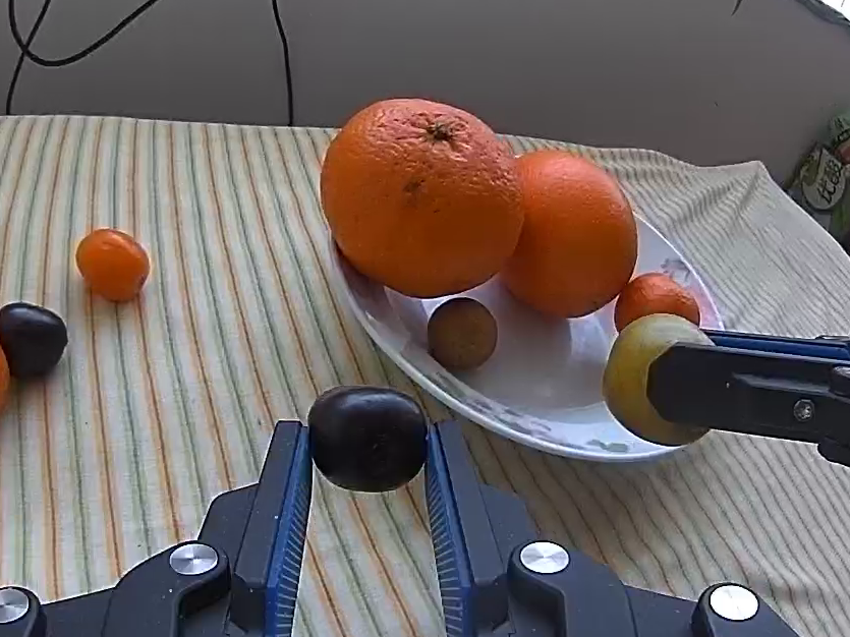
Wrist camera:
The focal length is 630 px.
Compared with the dark plum, the tiny orange fruit seen at (114, 263) is, in distance from the camera, farther.
compared to the dark plum, the tiny orange fruit seen at (114, 263) is more to the left in this shot.
Looking at the image, the tiny orange fruit seen at (114, 263) is positioned relative to the dark plum in this vertical direction: up.
